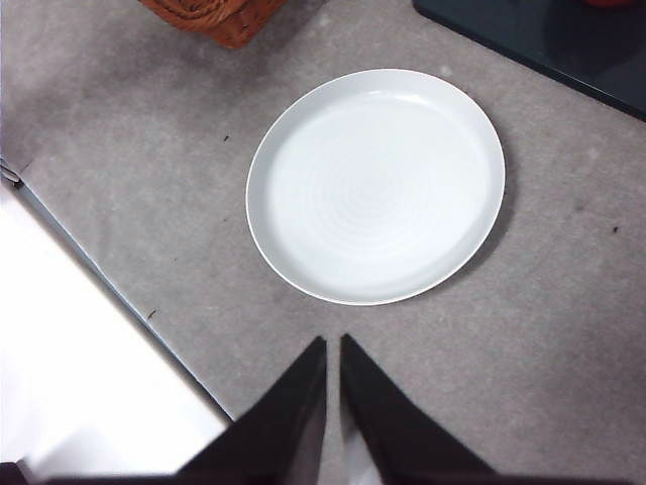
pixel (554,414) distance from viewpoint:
262 millimeters.
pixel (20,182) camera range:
439 millimeters.
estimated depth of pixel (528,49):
340 millimeters.
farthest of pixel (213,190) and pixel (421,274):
Pixel (213,190).
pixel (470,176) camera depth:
319 millimeters.
